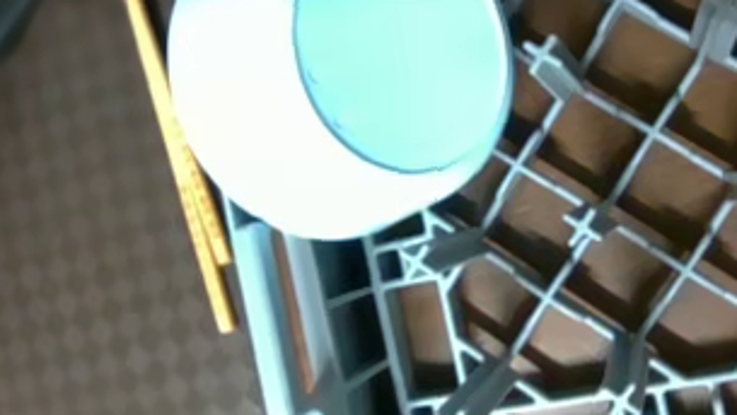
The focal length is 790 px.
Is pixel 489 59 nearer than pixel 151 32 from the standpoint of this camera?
Yes

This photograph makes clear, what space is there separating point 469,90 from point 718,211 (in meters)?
0.110

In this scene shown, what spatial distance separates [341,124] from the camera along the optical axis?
0.750 feet

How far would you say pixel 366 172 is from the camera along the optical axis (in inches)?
9.34

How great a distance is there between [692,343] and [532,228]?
3.06 inches

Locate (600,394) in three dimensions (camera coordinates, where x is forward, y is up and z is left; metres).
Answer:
(0.301, -0.073, -0.091)

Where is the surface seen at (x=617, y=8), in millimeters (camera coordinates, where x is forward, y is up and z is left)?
(288, 75, -94)

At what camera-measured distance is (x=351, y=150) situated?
0.756 feet

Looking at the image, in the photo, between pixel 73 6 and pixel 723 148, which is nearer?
pixel 723 148

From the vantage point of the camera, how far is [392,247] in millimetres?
330

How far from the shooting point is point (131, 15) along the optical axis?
38.2 centimetres

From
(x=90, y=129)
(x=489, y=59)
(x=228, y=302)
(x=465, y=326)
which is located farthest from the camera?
(x=90, y=129)

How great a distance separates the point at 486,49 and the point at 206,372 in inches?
8.42

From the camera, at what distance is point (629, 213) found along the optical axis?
0.308 m

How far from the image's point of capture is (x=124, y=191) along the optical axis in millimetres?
394

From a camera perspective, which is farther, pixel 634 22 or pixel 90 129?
pixel 90 129

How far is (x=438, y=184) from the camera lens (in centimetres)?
25.3

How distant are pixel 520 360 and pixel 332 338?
0.282ft

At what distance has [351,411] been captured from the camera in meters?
0.302

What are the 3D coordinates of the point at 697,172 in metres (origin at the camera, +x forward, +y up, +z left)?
(0.299, 0.014, -0.129)

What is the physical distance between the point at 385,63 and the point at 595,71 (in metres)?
0.112

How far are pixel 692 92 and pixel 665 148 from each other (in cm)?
2.4

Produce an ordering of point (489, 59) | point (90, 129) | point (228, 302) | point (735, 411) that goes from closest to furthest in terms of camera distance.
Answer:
point (489, 59) → point (735, 411) → point (228, 302) → point (90, 129)
